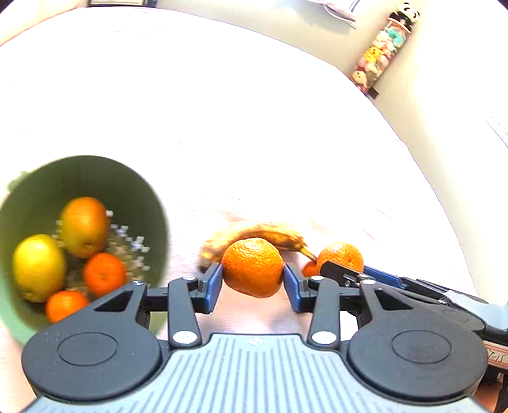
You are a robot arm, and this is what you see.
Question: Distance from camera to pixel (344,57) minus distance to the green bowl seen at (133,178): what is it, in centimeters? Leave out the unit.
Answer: 169.1

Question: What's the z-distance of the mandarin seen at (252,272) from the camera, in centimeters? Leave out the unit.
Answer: 14.5

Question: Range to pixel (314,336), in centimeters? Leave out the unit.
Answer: 6.1

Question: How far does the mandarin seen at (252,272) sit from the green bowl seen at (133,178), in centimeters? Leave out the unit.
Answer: 15.1

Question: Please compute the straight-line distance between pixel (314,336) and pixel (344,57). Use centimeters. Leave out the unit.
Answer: 259.6

